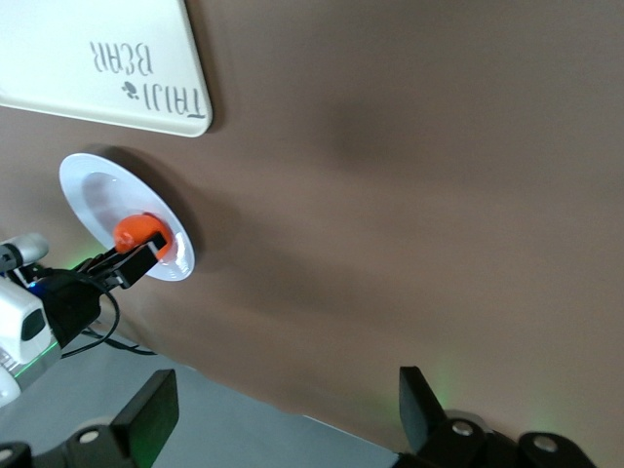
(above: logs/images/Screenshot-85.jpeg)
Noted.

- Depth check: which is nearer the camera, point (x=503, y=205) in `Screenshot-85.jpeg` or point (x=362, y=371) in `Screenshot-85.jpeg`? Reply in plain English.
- It's point (x=503, y=205) in `Screenshot-85.jpeg`.
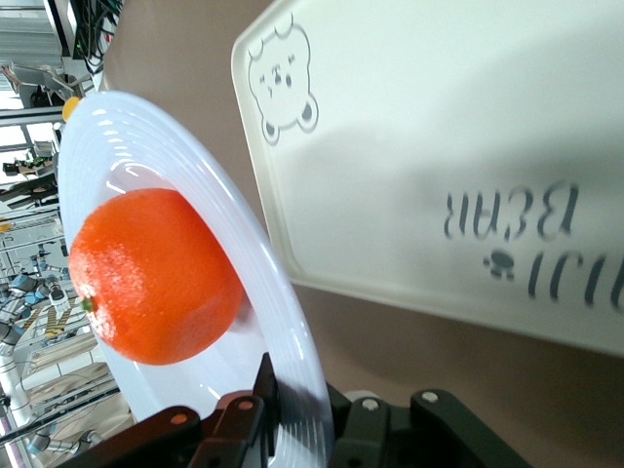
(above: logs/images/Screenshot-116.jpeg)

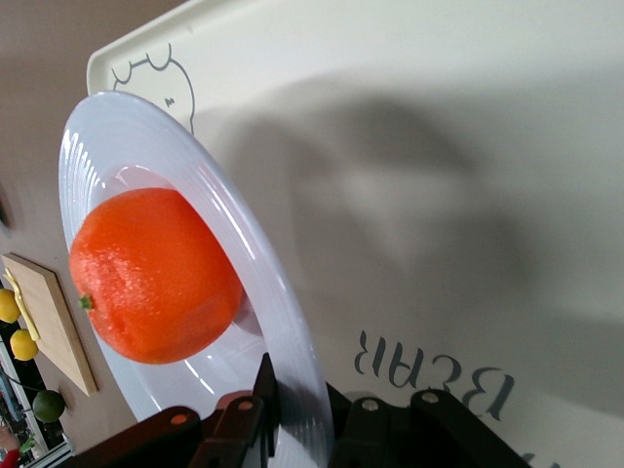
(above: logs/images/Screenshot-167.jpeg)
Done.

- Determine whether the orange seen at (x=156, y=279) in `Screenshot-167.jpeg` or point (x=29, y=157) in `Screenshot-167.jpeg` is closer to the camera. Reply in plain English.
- The orange seen at (x=156, y=279) in `Screenshot-167.jpeg` is nearer the lens.
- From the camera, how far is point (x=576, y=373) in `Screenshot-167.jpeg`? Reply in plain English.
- It's roughly 0.141 m from the lens.
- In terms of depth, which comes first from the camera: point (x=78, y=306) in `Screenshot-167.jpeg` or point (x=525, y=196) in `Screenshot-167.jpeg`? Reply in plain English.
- I'd say point (x=525, y=196) in `Screenshot-167.jpeg`.
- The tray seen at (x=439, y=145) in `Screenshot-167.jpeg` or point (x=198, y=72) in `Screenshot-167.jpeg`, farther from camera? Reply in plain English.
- Probably point (x=198, y=72) in `Screenshot-167.jpeg`.
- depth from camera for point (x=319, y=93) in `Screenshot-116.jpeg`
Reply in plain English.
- About 0.327 m from the camera.
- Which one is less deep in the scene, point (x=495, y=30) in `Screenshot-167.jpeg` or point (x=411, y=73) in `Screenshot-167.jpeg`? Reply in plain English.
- Point (x=495, y=30) in `Screenshot-167.jpeg` is nearer.
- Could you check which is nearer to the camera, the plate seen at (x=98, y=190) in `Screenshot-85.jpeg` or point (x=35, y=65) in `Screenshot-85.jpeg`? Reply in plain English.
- Point (x=35, y=65) in `Screenshot-85.jpeg`.
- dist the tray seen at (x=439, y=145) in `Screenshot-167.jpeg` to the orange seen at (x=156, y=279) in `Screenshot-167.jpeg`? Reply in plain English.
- Around 0.121 m, point to point.
